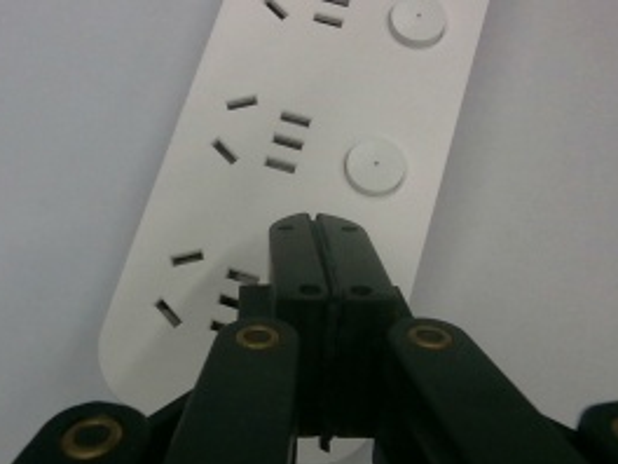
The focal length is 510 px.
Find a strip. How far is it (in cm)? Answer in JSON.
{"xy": [296, 130], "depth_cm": 12.8}
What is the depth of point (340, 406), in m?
0.08
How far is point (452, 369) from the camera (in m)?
0.07
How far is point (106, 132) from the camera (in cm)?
16.3
